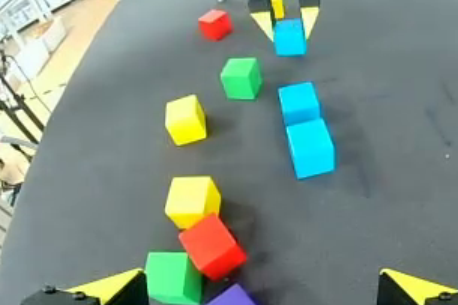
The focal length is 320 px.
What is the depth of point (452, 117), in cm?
25.7
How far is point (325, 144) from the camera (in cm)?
22.6
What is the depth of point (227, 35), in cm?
40.1
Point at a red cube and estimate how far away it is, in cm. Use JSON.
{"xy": [212, 248], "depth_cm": 19.1}
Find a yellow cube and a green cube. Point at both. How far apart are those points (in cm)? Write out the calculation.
Yellow cube: at (185, 122), depth ~ 27.2 cm
Green cube: at (242, 72), depth ~ 29.4 cm
Offset across the image ~ 7.0 cm
Depth offset = 29.4 - 27.2 = 2.2 cm
Distance = sqrt(offset across the image**2 + depth offset**2) = sqrt(7.0**2 + 2.2**2) = 7.3 cm
